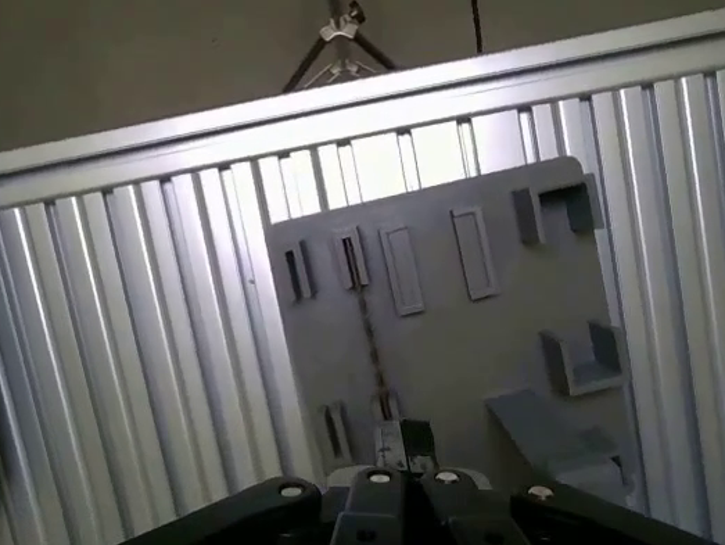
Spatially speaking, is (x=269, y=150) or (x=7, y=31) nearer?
(x=269, y=150)

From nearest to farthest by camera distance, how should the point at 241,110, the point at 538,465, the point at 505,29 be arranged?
the point at 538,465 → the point at 241,110 → the point at 505,29

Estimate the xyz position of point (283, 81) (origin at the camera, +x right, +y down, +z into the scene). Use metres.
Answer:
(-0.155, -0.374, 1.082)

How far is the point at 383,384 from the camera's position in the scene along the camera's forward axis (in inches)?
14.07

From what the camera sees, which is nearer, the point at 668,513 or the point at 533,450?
the point at 533,450

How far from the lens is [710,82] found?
35.6cm

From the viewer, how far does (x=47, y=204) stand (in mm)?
361

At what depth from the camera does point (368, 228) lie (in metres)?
0.35

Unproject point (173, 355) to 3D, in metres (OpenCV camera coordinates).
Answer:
(-0.127, 0.056, 0.365)

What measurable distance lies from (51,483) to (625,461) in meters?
0.39

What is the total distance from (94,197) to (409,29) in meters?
0.89

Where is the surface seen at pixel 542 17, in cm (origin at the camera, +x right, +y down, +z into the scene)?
(34.6, -49.0, 106.5)

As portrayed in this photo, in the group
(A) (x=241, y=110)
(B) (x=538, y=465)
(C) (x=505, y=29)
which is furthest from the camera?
(C) (x=505, y=29)

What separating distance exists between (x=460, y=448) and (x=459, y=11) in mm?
966

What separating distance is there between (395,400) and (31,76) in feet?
3.65

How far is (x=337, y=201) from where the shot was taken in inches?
14.05

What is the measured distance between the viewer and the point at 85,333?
36.3 centimetres

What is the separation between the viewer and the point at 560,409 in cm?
35.9

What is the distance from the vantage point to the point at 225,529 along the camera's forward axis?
0.09m

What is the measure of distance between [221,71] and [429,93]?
84.3 centimetres

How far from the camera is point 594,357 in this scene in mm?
355

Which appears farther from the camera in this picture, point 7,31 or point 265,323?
point 7,31

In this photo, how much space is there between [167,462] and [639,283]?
0.34 m
